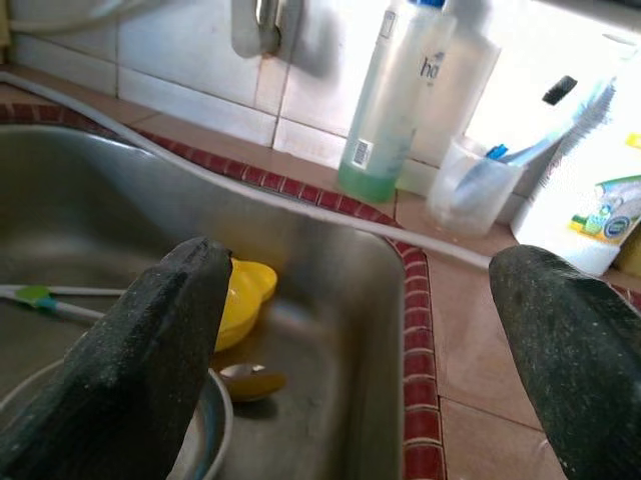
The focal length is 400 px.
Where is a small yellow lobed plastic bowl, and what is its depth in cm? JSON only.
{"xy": [252, 282], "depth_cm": 40.6}
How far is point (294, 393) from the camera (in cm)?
37.5
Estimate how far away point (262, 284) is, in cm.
41.2
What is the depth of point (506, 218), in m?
0.430
